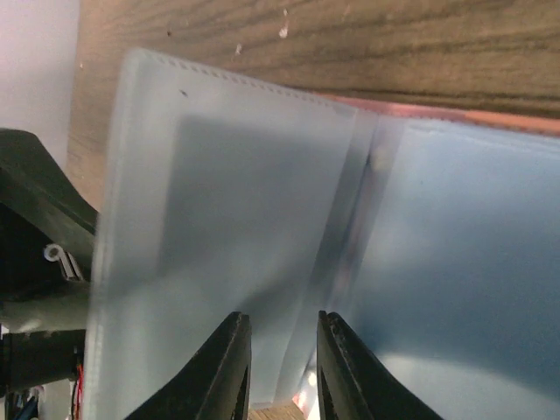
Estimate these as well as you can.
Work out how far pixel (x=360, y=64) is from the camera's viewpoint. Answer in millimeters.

107mm

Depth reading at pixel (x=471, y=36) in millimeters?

82mm

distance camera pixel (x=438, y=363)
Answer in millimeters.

79mm

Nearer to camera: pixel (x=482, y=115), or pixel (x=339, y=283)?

pixel (x=482, y=115)

